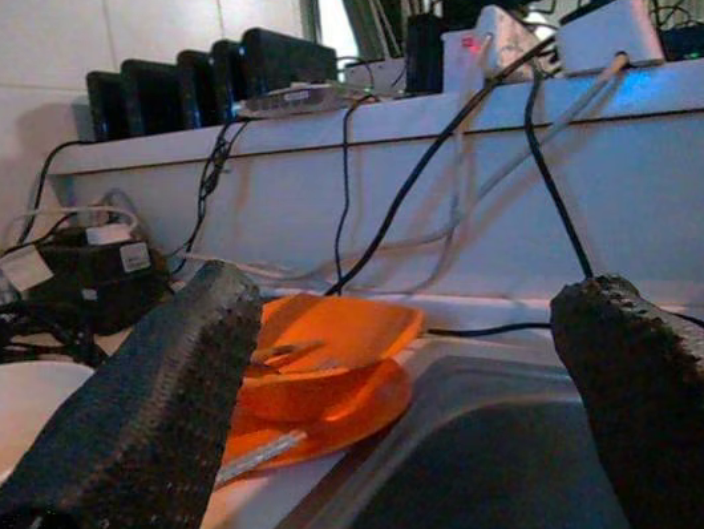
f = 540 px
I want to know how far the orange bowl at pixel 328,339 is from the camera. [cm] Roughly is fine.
47 cm.
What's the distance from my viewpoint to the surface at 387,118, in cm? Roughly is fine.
50 cm.
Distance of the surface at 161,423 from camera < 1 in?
No.
